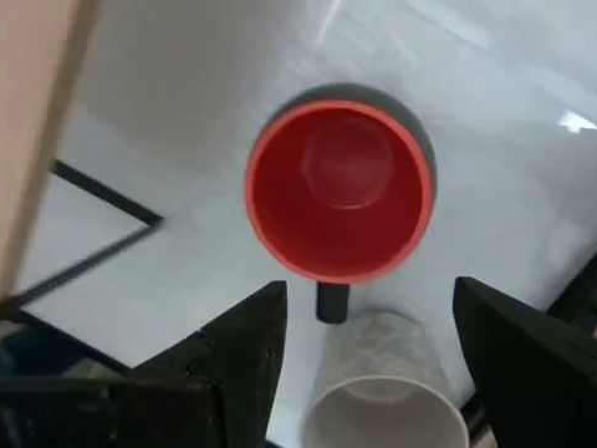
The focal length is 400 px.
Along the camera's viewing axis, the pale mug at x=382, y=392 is 309 millimetres out.
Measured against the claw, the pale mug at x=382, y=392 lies right.
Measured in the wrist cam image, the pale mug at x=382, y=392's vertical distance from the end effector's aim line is 174 millimetres down.
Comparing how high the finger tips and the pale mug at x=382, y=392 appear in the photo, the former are higher.
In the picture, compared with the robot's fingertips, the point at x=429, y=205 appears higher.
